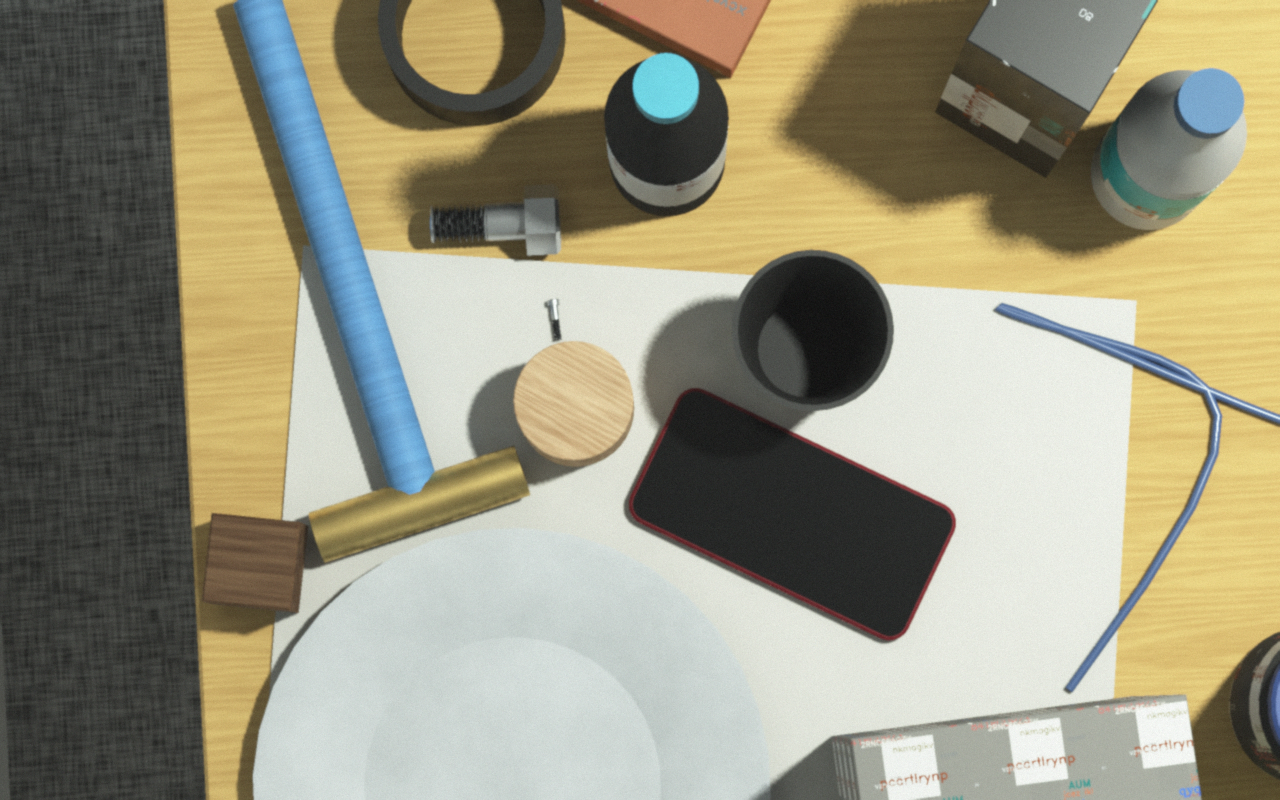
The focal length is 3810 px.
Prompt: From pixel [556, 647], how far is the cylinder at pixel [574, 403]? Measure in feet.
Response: approx. 0.4 feet

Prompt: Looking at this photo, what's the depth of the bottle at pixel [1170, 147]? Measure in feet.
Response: approx. 5.9 feet

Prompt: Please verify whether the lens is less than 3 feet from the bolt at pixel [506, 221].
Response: no

